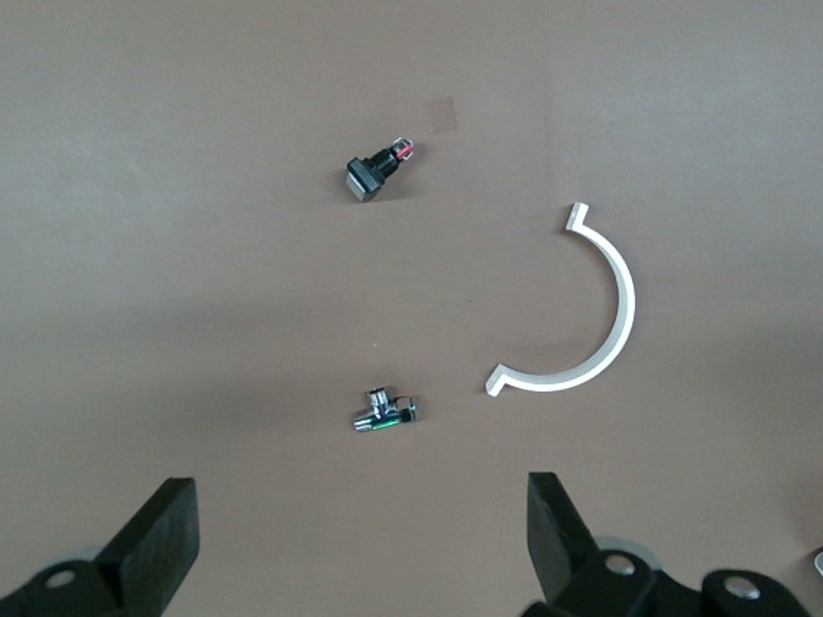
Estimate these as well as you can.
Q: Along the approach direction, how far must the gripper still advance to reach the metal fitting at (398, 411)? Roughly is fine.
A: 37 centimeters
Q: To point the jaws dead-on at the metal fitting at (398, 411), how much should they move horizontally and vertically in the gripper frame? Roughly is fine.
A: right: 1 centimeter, down: 10 centimeters
